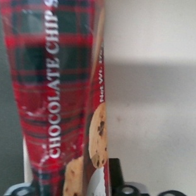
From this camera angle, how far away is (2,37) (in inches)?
7.13

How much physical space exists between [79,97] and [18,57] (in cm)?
2.4

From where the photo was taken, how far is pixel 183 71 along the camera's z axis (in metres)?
0.182

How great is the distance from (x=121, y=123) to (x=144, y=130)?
2.0 centimetres

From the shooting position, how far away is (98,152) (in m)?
0.152

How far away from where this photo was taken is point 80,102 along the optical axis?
82mm

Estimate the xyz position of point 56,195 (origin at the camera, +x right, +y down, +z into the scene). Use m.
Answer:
(-0.014, 0.034, 0.085)

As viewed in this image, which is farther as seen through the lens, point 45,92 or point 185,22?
point 185,22

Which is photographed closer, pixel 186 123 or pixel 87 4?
pixel 87 4

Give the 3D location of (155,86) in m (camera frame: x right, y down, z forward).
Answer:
(0.044, -0.009, 0.185)

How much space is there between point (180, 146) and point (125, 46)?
9.0 cm

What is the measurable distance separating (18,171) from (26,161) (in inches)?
0.46

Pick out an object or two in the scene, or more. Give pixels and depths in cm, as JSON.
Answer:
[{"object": "box", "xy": [54, 80], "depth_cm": 7.0}]

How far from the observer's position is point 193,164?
19.7cm

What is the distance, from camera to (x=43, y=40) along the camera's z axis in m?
0.064

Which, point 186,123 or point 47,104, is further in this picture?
point 186,123

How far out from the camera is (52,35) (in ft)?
0.211

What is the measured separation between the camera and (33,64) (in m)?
0.066
